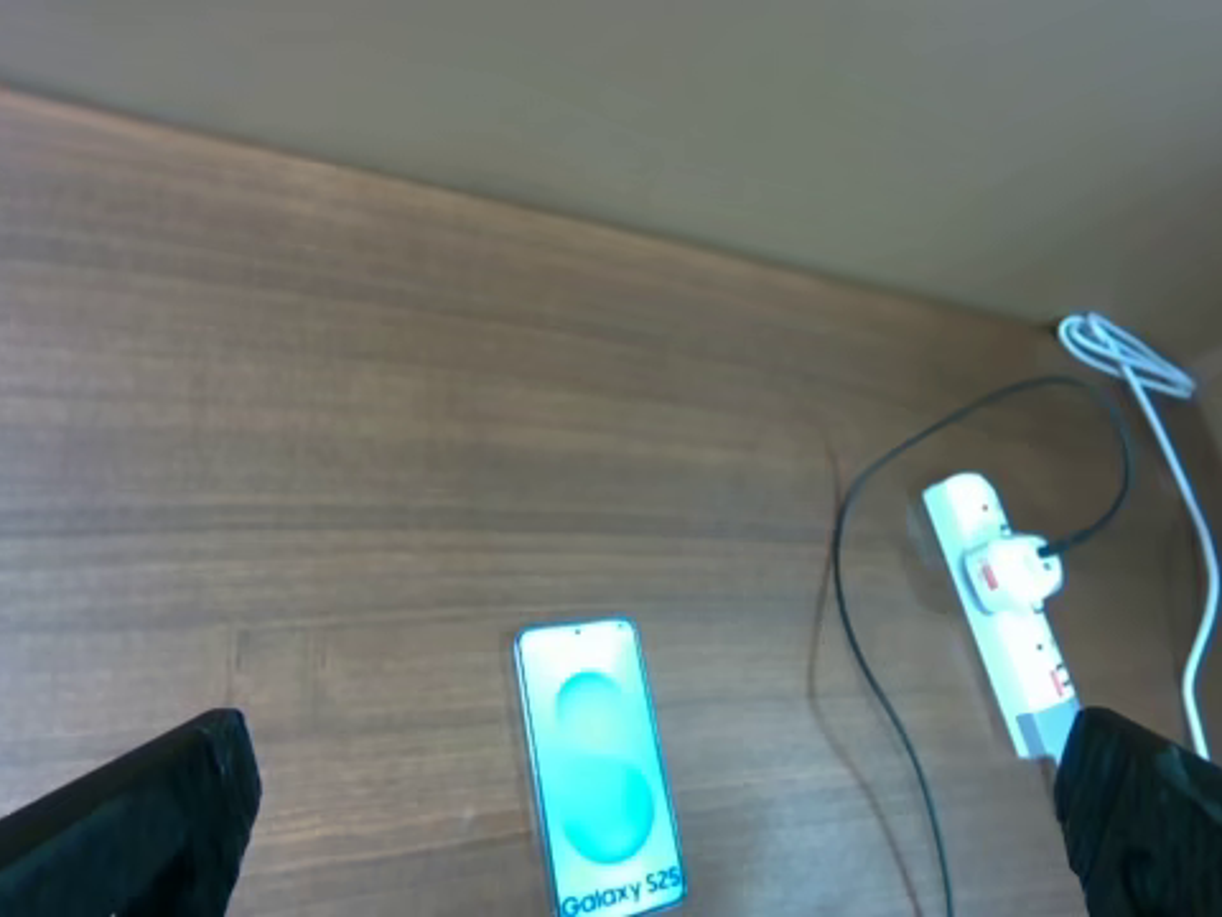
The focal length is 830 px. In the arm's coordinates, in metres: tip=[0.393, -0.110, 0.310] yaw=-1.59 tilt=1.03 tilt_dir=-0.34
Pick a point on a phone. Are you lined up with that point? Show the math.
Phone: at (607, 829)
Going straight down, the gripper lands at: (304, 855)
Gap right in the image ≈ 0.139 m
Gap up in the image ≈ 0.017 m
Image right, in the arm's axes = (cos(yaw), sin(yaw)) = (cos(-1.59), sin(-1.59)) = (-0.019, -1.000)
Image up, in the arm's axes = (-sin(yaw), cos(yaw)) = (1.000, -0.019)
Move = gap right × image right + gap up × image up = 0.139 × (-0.019, -1.000) + 0.017 × (1.000, -0.019) = (0.014, -0.139) m
Target = tip + move = (0.393, -0.110) + (0.014, -0.139) = (0.407, -0.249) m
Length of the move = √(0.014² + (-0.139)²) = 0.140 m
Lined up (within 0.02 m)? 0.140 ≥ 0.02, so no
